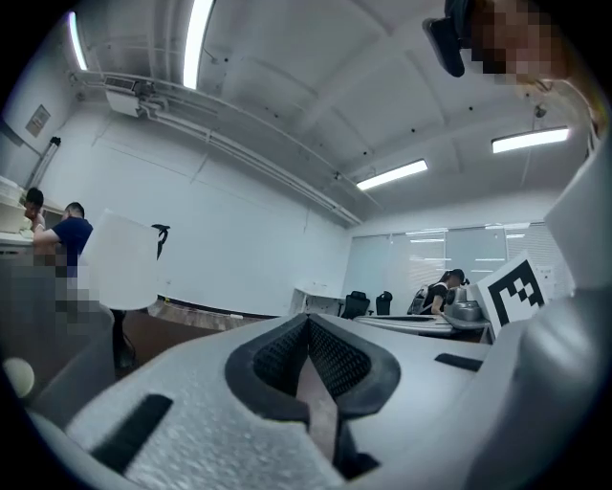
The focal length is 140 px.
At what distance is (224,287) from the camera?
229.4cm

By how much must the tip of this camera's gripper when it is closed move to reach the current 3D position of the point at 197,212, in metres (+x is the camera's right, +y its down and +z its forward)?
(-1.846, -0.594, 1.980)

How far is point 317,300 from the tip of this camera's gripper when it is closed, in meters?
3.232

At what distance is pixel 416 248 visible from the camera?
2.401 meters

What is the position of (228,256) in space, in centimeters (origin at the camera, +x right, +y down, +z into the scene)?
(-136.5, 21.6, 235.7)

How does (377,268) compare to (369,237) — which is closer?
(377,268)

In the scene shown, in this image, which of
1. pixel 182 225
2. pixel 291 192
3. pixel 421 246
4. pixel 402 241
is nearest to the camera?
pixel 182 225

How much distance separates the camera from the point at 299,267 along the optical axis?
10.296 ft

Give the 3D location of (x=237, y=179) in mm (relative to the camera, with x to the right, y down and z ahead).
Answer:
(-1313, -1262, 2498)

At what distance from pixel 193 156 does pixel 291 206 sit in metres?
2.208

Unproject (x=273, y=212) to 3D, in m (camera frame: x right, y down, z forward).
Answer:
(-0.653, -0.654, 2.890)

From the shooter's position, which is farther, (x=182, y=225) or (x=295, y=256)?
(x=295, y=256)

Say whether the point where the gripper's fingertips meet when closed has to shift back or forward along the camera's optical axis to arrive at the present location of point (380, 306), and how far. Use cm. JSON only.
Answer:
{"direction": "forward", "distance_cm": 203.5}

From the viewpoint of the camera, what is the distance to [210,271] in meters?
2.184

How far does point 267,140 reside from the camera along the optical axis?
8.223 feet

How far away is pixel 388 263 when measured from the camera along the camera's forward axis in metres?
2.792

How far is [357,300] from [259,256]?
2177 millimetres

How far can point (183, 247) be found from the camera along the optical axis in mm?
1939

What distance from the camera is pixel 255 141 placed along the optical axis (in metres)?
2.426

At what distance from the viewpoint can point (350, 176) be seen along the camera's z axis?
3.110 meters

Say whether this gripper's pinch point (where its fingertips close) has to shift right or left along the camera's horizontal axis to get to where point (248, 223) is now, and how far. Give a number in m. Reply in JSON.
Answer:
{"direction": "left", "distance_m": 1.088}

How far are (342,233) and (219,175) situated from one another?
325.3 cm

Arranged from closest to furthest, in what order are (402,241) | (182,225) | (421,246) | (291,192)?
(182,225) → (421,246) → (402,241) → (291,192)

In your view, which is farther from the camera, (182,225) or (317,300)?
(317,300)

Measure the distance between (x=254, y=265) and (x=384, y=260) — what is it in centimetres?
268.3

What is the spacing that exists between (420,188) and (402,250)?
1.471 m

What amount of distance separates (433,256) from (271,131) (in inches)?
150.66
